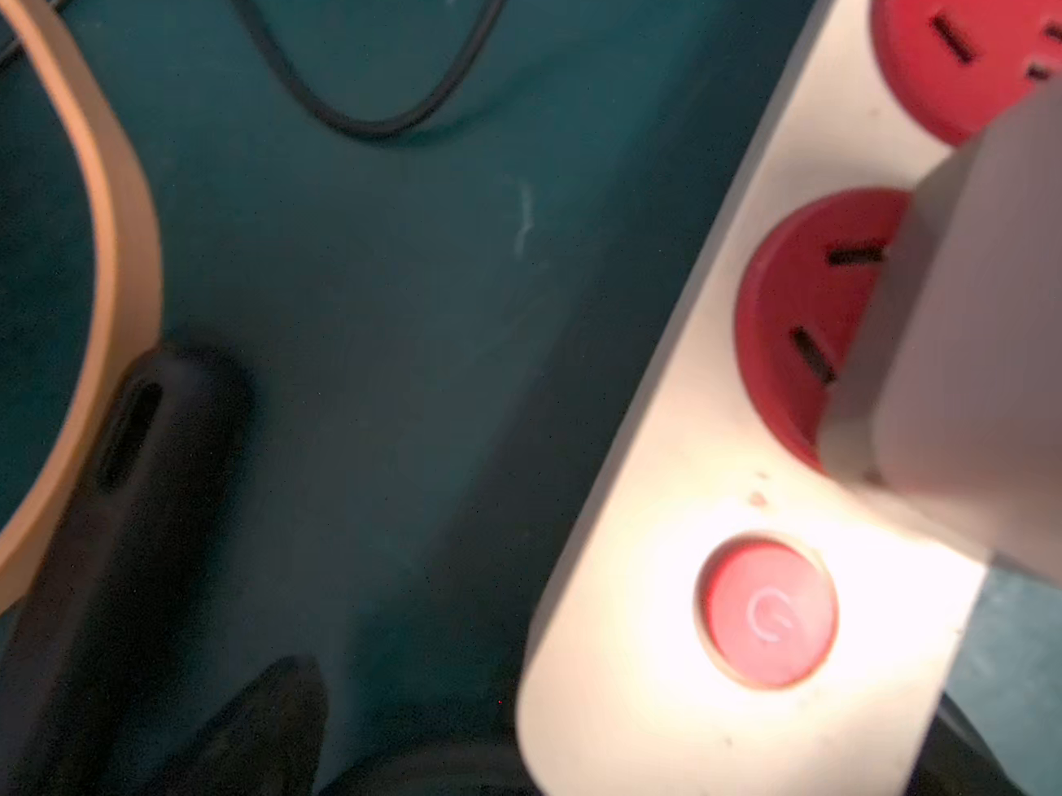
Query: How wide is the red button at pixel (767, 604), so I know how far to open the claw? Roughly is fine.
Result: 16 mm
